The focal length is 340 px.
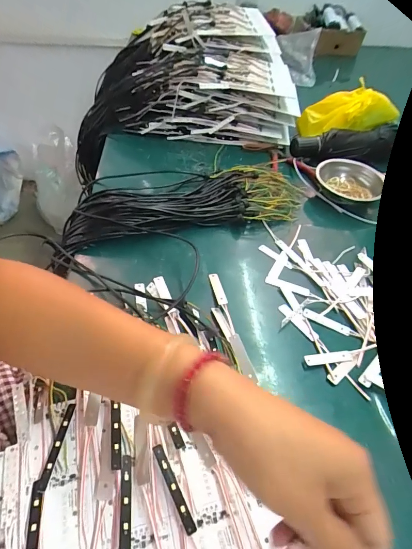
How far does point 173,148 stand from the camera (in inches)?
27.28

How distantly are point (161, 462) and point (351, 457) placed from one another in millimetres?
166

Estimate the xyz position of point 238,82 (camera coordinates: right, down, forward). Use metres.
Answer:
(0.064, -0.376, 0.661)

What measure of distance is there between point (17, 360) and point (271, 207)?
42.4 cm

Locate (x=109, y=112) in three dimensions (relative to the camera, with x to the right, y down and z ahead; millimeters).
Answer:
(-205, -342, 716)

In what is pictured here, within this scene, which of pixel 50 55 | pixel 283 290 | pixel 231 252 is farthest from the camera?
pixel 50 55

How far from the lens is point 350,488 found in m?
0.177

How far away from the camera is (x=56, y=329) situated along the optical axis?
24.5cm

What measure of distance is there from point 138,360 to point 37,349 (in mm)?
92

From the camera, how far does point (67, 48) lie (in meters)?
1.141

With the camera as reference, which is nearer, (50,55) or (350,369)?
(350,369)

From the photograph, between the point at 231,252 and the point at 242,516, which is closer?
the point at 242,516

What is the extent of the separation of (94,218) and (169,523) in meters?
0.369

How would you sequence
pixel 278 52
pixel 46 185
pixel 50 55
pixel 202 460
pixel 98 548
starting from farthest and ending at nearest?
pixel 46 185 > pixel 50 55 > pixel 278 52 > pixel 202 460 > pixel 98 548

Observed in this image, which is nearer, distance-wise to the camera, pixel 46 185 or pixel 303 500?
pixel 303 500

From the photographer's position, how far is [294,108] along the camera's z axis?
701 mm

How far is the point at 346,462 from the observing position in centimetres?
17.9

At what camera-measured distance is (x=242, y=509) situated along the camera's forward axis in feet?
0.910

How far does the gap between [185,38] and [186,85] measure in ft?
0.608

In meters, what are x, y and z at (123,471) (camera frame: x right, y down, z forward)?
(-0.069, 0.163, 0.280)

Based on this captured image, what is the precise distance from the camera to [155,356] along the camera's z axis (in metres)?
0.214

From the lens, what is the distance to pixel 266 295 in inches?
17.85

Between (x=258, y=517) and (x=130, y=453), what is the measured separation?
0.388ft
